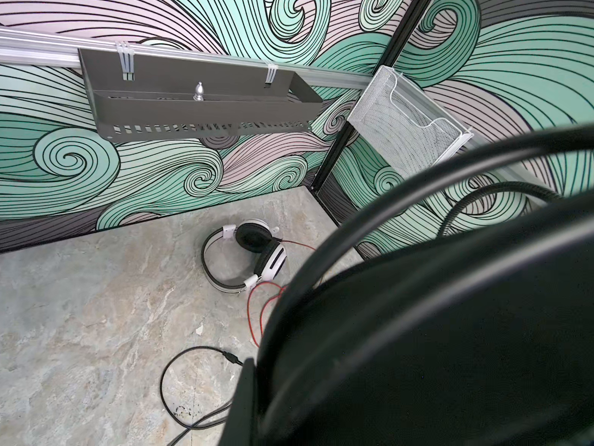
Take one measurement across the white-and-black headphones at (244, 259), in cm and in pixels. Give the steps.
Real span: about 16.7 cm
Endpoints: (229, 224), (255, 285)
Span in the image = sqrt((255 - 229)^2 + (285 - 224)^2) = 66 px
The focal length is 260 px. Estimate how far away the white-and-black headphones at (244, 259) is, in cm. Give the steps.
Distance = focal length * real span / span in the image = 260 * 16.7 / 66 = 65.8 cm
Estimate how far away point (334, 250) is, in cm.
7.2
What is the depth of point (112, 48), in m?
0.386
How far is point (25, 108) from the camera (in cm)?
41.2
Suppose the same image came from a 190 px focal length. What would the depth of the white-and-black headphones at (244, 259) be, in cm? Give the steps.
Distance = focal length * real span / span in the image = 190 * 16.7 / 66 = 48.1 cm
